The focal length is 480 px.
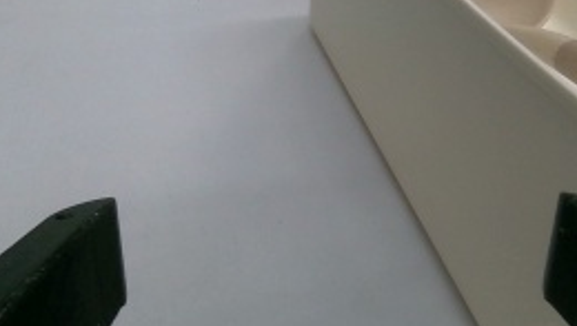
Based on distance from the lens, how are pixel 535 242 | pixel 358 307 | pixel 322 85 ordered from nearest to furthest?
pixel 535 242 → pixel 358 307 → pixel 322 85

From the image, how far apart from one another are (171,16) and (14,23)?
8.8 cm

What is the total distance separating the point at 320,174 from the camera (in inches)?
8.46

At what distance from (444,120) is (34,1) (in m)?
0.258

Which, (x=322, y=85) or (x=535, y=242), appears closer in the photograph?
(x=535, y=242)

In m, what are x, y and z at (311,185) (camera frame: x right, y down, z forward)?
(0.010, 0.010, 0.210)

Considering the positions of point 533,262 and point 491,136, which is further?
point 491,136

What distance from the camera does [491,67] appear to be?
133 millimetres

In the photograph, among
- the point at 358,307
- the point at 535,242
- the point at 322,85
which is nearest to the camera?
the point at 535,242

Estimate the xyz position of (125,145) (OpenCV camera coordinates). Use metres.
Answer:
(-0.073, -0.008, 0.215)

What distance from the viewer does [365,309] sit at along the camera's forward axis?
0.169 meters

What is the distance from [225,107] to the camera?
0.242 metres

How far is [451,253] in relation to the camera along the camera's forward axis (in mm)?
176

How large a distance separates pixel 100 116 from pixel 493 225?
0.176 m

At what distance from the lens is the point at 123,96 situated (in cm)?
23.9

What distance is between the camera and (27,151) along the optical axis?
0.675 feet

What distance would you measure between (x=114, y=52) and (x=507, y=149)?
0.212 m

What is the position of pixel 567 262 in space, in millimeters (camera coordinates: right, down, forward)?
(53, 19, 90)

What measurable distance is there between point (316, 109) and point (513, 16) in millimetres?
158

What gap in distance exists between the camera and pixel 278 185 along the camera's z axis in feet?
0.682

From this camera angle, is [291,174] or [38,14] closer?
[291,174]

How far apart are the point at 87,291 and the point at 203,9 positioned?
0.849 feet

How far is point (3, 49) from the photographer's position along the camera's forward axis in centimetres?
25.6
